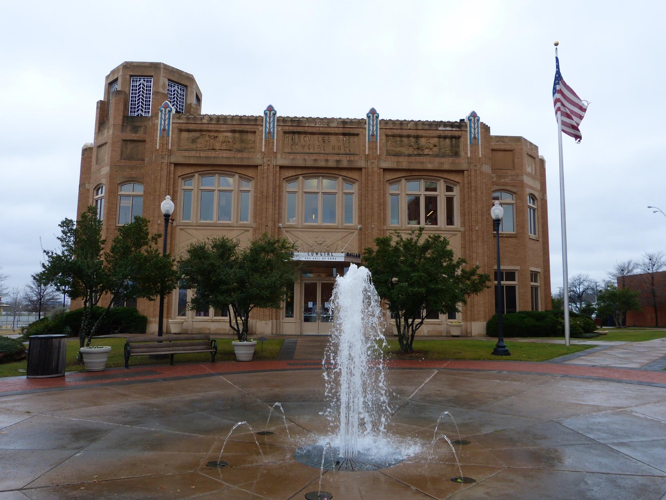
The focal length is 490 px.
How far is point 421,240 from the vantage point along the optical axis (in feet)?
82.2

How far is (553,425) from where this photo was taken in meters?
7.41

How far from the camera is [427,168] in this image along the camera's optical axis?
2625cm

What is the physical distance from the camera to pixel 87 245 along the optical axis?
14375 millimetres

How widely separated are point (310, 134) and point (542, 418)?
68.2 feet

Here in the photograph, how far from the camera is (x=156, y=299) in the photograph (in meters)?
22.8

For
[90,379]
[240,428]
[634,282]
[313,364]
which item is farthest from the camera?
[634,282]

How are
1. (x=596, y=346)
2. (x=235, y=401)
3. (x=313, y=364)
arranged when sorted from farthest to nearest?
(x=596, y=346) → (x=313, y=364) → (x=235, y=401)

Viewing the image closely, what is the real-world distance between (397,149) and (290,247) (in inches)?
459

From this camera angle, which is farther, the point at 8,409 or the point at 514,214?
the point at 514,214

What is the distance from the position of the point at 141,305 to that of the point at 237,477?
21921mm

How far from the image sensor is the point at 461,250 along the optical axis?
2611cm

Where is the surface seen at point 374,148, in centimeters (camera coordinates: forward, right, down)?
(2606, 221, -538)

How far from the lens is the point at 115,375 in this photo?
1259cm

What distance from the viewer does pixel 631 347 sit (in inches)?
779

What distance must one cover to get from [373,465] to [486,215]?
2235 cm

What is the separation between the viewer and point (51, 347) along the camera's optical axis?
1202 cm

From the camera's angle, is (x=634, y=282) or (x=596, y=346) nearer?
(x=596, y=346)

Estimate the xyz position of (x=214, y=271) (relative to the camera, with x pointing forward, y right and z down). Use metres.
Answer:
(15.43, -3.72, 0.67)

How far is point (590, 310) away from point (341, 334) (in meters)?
54.8

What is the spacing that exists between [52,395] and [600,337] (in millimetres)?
25129

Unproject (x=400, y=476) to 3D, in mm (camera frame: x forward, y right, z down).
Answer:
(5289, 729, 2450)
